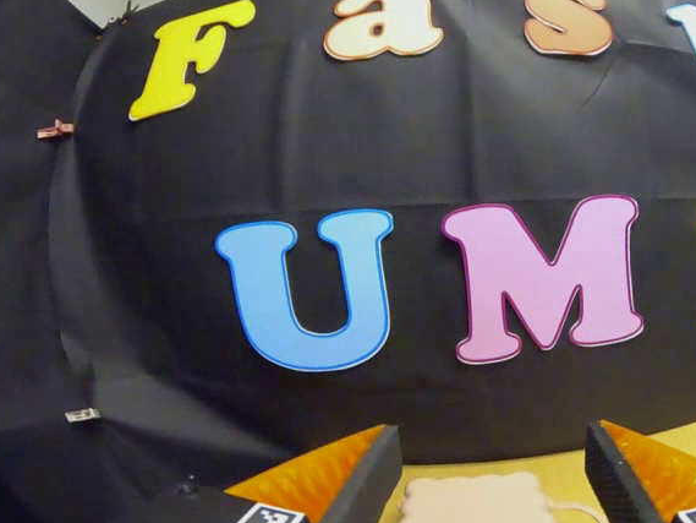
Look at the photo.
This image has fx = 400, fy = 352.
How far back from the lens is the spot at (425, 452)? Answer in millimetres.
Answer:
Approx. 750 mm.
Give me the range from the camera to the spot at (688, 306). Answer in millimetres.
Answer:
Approx. 543 mm.
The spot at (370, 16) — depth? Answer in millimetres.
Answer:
Approx. 674 mm.
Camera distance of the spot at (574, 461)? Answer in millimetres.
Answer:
Approx. 646 mm.
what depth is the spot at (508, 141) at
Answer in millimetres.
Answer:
Approx. 613 mm.
